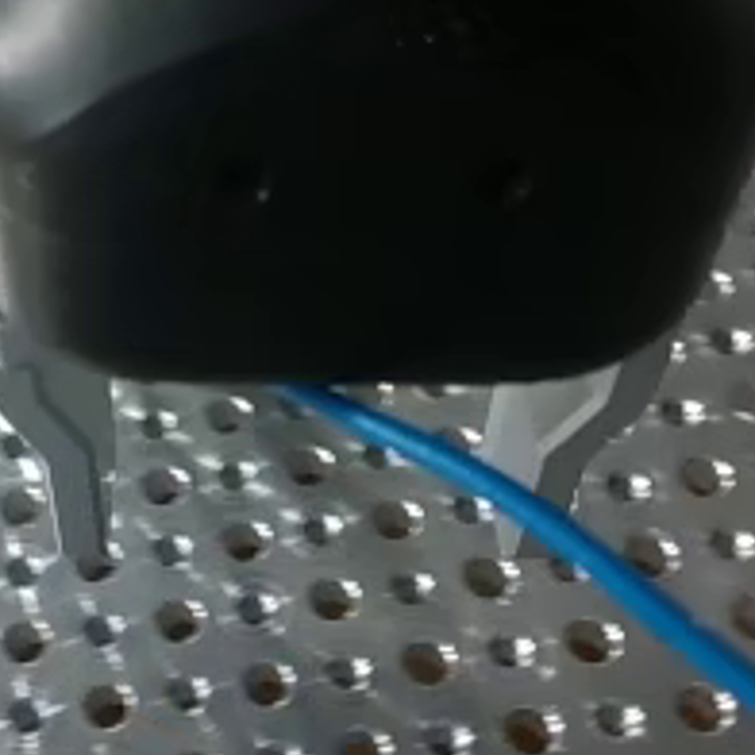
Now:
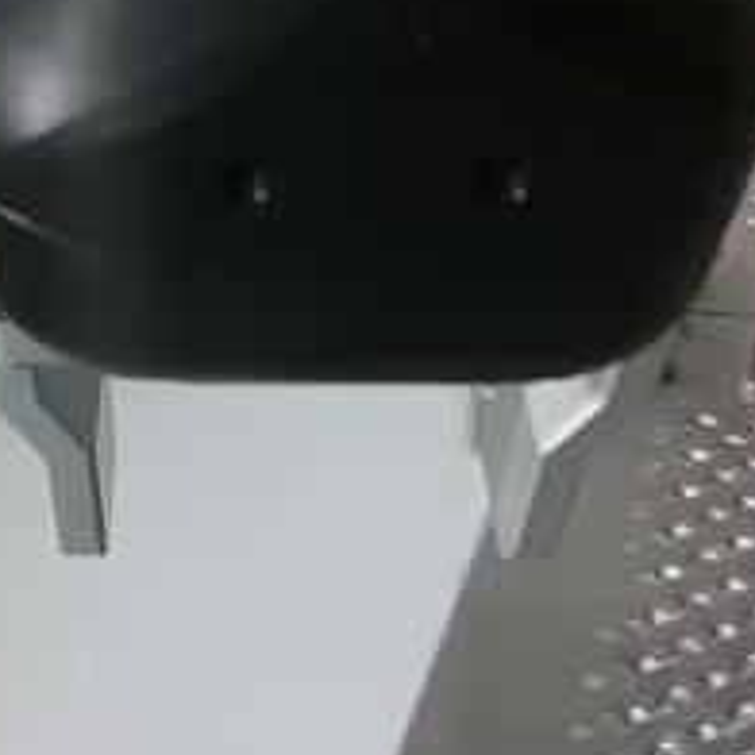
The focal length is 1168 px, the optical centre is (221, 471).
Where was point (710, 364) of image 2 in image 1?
out of view
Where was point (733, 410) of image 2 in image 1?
out of view
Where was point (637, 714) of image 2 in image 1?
out of view
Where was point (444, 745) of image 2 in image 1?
out of view
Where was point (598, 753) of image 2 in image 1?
out of view
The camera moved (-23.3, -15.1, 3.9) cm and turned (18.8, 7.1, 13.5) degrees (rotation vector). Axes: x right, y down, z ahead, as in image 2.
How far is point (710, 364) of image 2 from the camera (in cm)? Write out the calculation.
Same point in image 1: out of view, so can't triangulate
Depth: about 46.6 cm
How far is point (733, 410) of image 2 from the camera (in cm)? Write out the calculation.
Same point in image 1: out of view, so can't triangulate
Depth: about 44.5 cm
